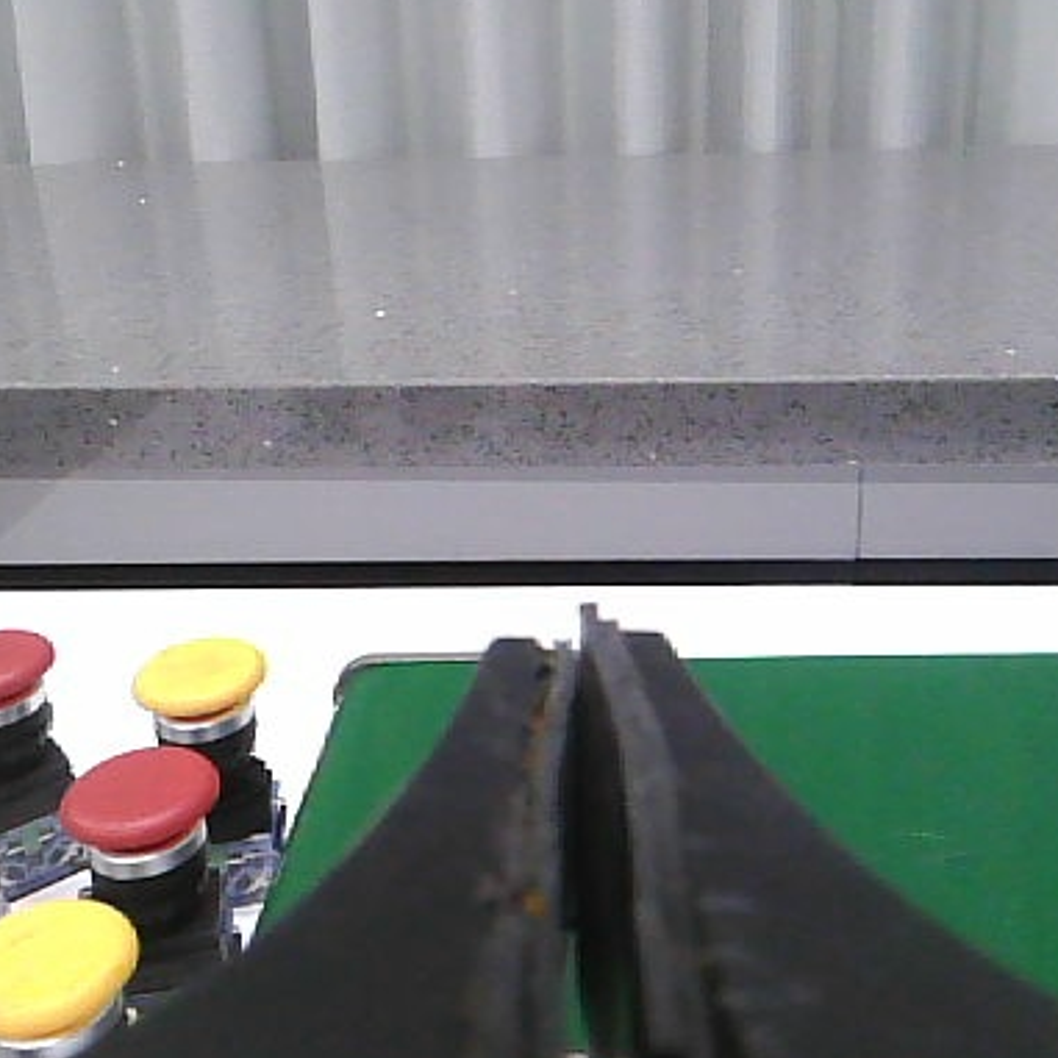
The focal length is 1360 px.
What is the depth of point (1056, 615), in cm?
56.2
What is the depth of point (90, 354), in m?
0.628
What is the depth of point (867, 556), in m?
0.598
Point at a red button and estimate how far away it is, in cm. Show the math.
Position in the image: (143, 798)
Endpoints: (62, 801), (215, 801)
Size in pixels = 215 - 62 = 153 px
Real size ~ 3.7 cm
Distance = focal length * real size / size in pixels = 1360 * 3.7 / 153 = 32.9 cm
